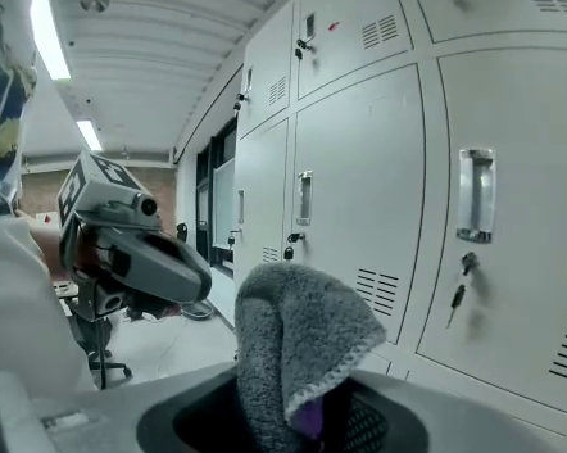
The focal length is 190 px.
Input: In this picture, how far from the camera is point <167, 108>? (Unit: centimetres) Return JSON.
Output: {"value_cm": 272.7}
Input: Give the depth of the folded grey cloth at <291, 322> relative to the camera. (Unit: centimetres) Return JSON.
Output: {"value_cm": 7.6}
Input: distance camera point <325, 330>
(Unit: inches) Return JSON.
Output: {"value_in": 2.6}
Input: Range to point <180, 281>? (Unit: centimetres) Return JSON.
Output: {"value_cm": 12.0}
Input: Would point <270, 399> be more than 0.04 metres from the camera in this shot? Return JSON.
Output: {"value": true}
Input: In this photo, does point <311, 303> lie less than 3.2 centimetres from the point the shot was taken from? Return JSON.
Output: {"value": false}
